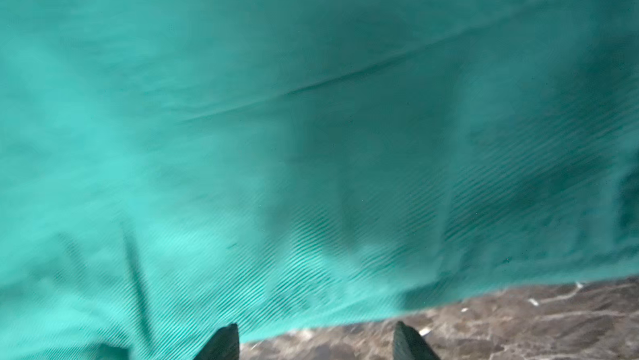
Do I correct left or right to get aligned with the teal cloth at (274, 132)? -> left
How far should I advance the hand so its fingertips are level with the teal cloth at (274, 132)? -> Approximately 3.7 cm.
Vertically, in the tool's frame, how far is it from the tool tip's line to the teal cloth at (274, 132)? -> The teal cloth at (274, 132) is 5.7 cm up.
